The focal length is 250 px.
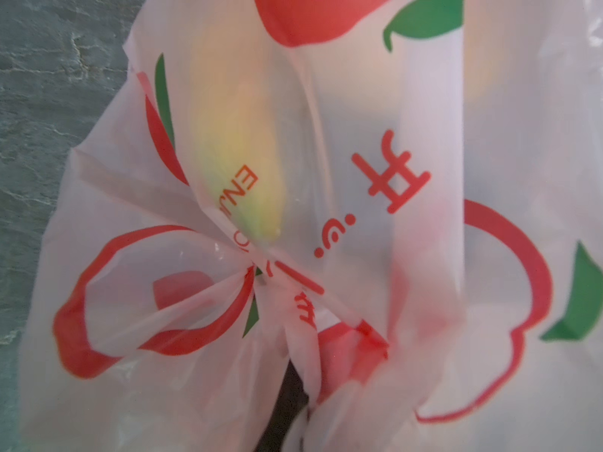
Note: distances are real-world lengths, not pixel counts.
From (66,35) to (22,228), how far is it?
8.9 cm

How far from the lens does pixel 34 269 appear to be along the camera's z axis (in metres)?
0.117

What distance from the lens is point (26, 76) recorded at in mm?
119

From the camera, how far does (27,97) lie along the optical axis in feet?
0.390

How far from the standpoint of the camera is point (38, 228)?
11.8 centimetres

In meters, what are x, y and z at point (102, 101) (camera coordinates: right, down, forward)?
(-0.100, -0.059, 0.129)

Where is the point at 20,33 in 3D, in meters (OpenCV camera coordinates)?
(-0.130, -0.084, 0.119)

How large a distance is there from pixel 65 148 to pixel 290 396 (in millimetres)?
144

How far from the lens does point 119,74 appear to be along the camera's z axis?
0.133 meters

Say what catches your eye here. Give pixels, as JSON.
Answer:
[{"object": "banana", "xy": [238, 156]}]

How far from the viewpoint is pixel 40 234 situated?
0.389 feet

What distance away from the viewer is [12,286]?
0.377ft

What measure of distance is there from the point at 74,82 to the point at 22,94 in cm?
2.0

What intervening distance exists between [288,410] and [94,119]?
0.492ft

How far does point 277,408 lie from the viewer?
0.213 feet
